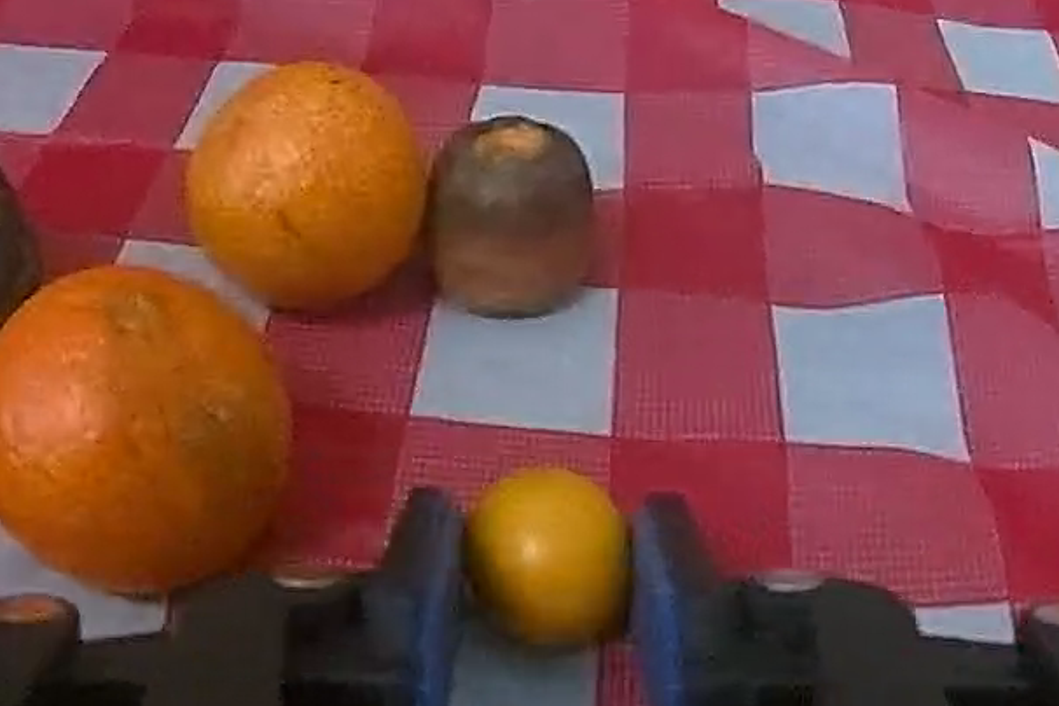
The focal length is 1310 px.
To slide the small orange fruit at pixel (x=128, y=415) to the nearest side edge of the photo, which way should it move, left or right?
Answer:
left
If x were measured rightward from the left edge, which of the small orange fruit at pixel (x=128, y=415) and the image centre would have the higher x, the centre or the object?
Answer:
the centre
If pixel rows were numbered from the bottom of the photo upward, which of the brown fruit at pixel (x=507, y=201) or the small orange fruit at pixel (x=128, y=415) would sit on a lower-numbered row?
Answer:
the small orange fruit
